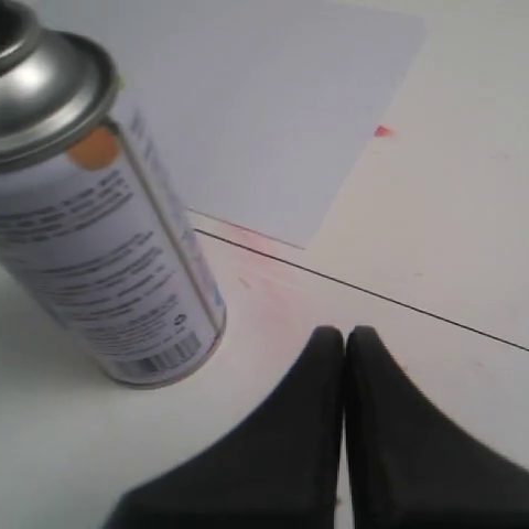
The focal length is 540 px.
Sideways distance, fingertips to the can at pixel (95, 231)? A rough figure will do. Taken left-right from the claw, the can at pixel (95, 231) is located 70 mm to the left.
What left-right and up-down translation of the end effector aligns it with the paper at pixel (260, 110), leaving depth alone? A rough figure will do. You point straight at the paper at pixel (260, 110) after moving 46 mm to the left and 31 mm up.
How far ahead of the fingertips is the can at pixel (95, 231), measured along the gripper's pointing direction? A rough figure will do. Along the tool axis, the can at pixel (95, 231) sits beyond the tool tip by 47 mm.
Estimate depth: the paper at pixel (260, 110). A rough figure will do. Relative to the camera, the paper at pixel (260, 110) sits at a depth of 344 mm.
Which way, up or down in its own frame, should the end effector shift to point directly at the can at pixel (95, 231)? In gripper coordinates, the vertical direction toward the can at pixel (95, 231) is up.
